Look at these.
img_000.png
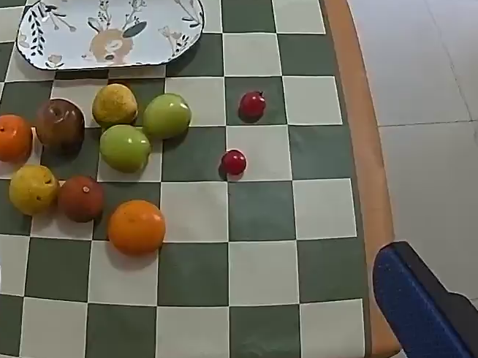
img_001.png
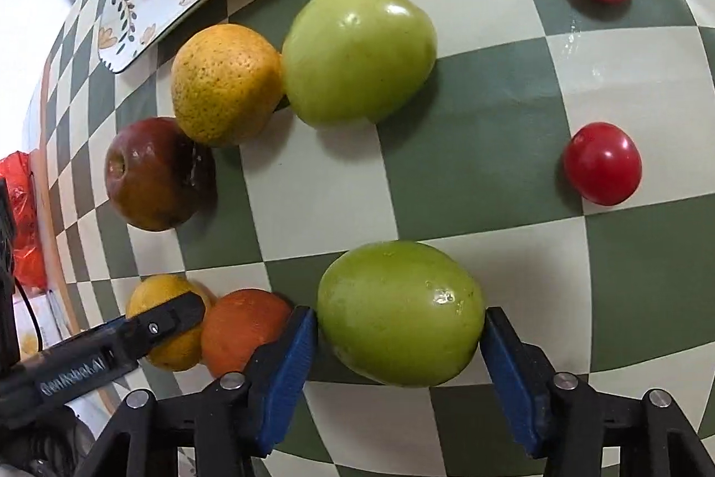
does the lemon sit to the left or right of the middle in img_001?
left
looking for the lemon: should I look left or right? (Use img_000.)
left
